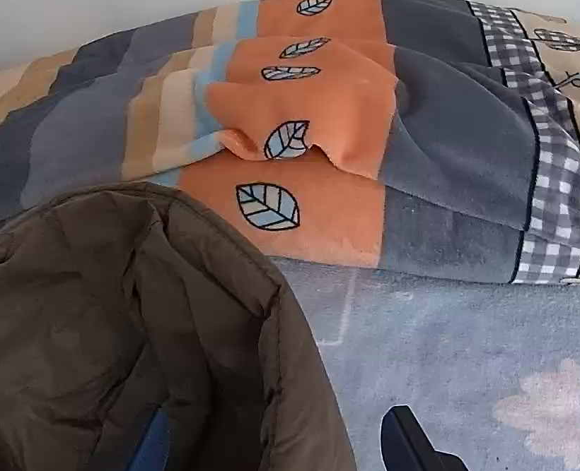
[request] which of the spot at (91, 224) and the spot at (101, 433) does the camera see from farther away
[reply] the spot at (101, 433)
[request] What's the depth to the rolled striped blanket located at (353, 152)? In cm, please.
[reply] 33.0cm
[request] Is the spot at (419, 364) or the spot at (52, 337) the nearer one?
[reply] the spot at (52, 337)
